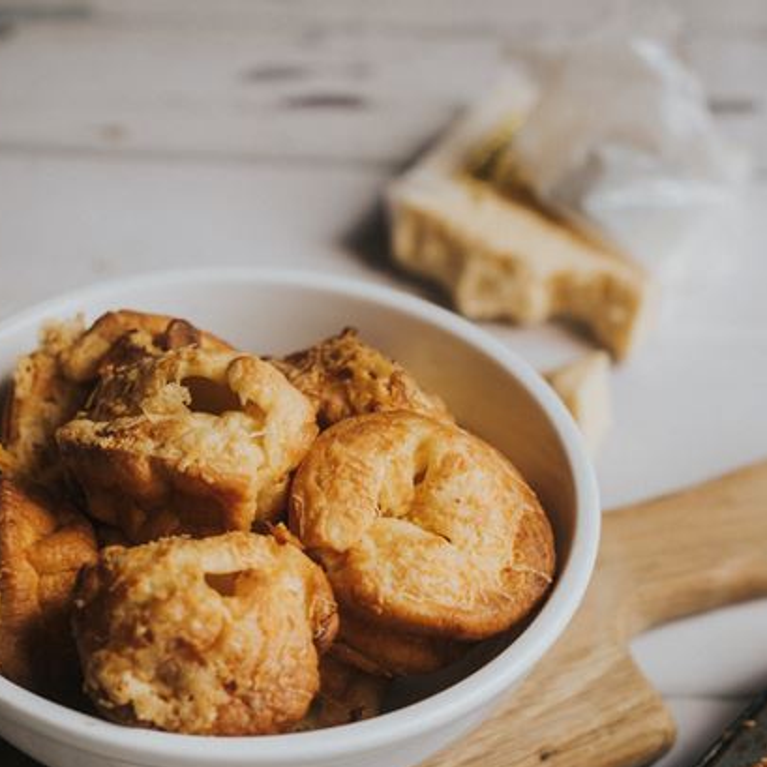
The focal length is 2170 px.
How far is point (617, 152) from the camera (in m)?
0.836
